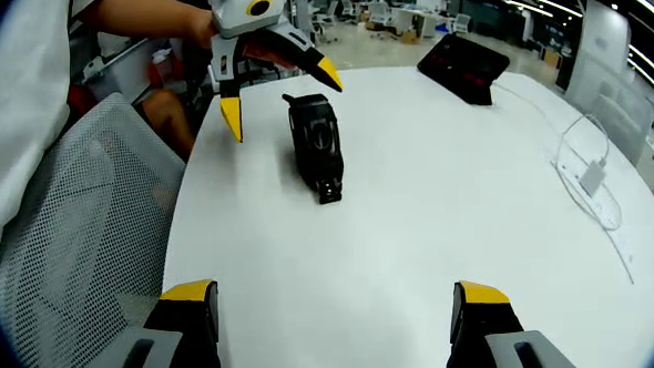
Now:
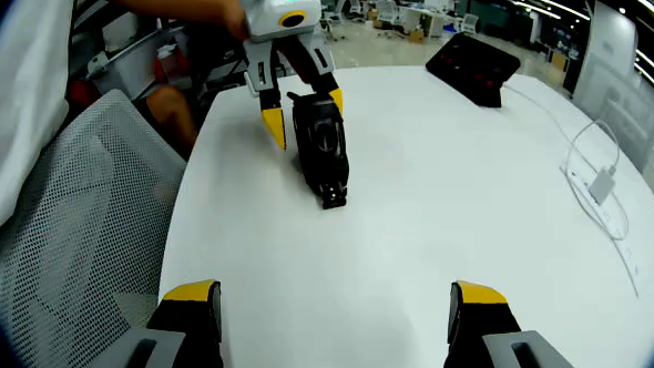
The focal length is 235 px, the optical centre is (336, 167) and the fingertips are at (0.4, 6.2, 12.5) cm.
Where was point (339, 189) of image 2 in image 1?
[335, 185]
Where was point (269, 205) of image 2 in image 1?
[267, 203]
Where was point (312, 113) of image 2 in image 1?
[307, 113]
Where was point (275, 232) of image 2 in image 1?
[273, 228]
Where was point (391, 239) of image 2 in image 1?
[385, 234]
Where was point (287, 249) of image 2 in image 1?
[286, 245]
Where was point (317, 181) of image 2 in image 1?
[313, 178]
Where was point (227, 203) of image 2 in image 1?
[226, 203]
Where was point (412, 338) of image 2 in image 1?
[411, 337]
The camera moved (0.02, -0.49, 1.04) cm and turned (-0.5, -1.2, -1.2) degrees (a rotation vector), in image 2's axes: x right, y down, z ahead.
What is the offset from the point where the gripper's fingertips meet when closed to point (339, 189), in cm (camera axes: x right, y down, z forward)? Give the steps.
Match in image 1: (335, 185)
Lens distortion: small
With the camera's turn undone = (335, 185) rotated by (0.5, 1.2, 1.2) degrees = (340, 183)
Disparity in y = 183 − 189 = -6 px, too small to triangulate
Depth ≈ 23.9 cm
Right of the camera = (x − centre x) × depth ÷ focal length = (339 − 336) × 23.9 ÷ 235 = 0.3 cm
Down from the camera = (y − centre y) × depth ÷ focal length = (189 − 167) × 23.9 ÷ 235 = 2.2 cm
Offset = (right, down, depth) − fingertips = (0.3, 2.2, 23.9) − (0.4, 6.2, 12.5) = (-0.1, -4.0, 11.4) cm
Between the fingers? no
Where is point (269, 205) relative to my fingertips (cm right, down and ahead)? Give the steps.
Match in image 1: (267, 203)
Lens distortion: small
With the camera's turn undone = (267, 203) rotated by (0.5, 1.2, 1.2) degrees = (272, 199)
Disparity in y = 199 − 205 = -6 px, too small to triangulate
Depth ≈ 24.5 cm
Right of the camera ≈ -7.2 cm
Down from the camera ≈ 4.2 cm
Offset = (right, down, depth) − fingertips = (-7.2, 4.2, 24.5) − (0.4, 6.2, 12.5) = (-7.6, -2.0, 12.0) cm
Between the fingers? no
